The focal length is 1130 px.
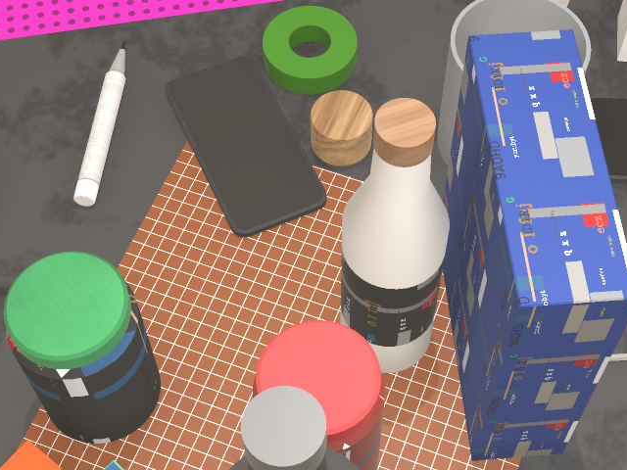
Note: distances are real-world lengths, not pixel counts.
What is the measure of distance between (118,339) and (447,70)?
0.292 m

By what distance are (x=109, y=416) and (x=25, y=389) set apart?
0.283ft

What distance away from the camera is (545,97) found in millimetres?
585

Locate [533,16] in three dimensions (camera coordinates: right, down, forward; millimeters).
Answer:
(151, -150, 773)

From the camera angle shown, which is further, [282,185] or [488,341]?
[282,185]

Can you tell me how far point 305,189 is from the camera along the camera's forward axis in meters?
0.798

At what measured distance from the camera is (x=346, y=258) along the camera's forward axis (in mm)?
642

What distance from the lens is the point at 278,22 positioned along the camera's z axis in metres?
0.865

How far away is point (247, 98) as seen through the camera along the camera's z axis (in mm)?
840

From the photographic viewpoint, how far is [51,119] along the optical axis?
33.20 inches

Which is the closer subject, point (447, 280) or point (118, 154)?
point (447, 280)

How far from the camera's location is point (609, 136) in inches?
32.26

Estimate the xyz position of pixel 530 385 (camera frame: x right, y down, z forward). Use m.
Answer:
(0.116, 0.081, 0.604)

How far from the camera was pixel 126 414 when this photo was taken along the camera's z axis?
0.685m

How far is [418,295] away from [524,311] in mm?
127

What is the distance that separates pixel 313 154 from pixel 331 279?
105 mm

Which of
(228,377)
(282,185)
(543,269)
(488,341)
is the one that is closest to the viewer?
(543,269)
